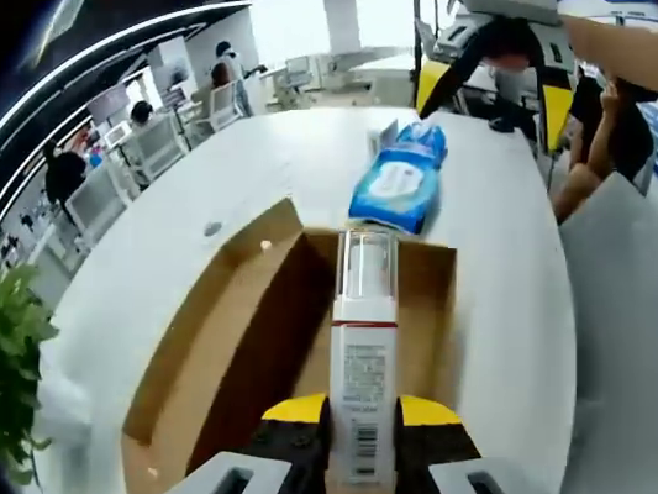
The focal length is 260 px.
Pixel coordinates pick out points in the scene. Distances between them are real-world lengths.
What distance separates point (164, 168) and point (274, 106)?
269.2 cm

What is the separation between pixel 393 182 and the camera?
38.3 cm

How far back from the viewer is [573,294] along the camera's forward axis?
0.239m

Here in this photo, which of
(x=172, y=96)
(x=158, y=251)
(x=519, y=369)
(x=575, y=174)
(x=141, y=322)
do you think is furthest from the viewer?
(x=172, y=96)

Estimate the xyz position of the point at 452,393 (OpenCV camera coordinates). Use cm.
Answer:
(11.7, 14.1, 20.2)

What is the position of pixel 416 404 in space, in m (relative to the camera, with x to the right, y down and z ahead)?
(0.032, 0.060, 0.083)

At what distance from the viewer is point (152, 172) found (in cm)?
197.6

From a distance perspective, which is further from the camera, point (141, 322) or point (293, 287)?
point (141, 322)

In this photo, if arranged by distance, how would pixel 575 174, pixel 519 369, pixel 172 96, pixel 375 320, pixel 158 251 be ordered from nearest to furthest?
1. pixel 375 320
2. pixel 519 369
3. pixel 158 251
4. pixel 575 174
5. pixel 172 96

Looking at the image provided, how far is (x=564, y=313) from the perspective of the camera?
217mm

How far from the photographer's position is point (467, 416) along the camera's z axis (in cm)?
18.1

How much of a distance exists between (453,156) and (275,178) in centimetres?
39.3

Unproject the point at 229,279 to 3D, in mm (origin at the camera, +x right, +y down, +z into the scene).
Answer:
(-144, 44, 352)

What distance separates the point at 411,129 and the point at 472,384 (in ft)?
1.621

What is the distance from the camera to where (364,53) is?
378.3 centimetres

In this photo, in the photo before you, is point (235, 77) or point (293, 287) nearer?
point (293, 287)

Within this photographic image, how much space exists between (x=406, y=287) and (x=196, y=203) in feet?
1.732

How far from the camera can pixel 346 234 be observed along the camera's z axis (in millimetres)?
111

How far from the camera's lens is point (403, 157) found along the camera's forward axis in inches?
17.10

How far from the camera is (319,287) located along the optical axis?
0.293 m

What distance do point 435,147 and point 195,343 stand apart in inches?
21.07

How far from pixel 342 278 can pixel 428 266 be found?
0.156 meters

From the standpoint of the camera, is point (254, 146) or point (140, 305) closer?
point (140, 305)
